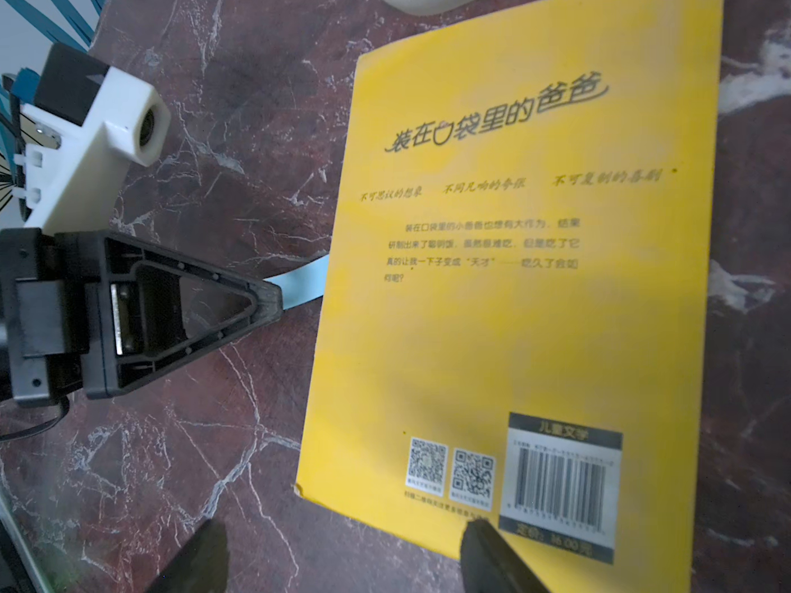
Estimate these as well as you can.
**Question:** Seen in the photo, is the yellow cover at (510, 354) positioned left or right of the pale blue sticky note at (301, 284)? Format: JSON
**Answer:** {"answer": "right"}

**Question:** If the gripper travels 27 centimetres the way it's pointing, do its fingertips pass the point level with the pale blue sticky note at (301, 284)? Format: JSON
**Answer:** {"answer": true}

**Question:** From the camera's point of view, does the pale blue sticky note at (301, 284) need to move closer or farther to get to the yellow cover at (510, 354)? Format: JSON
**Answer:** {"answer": "closer"}

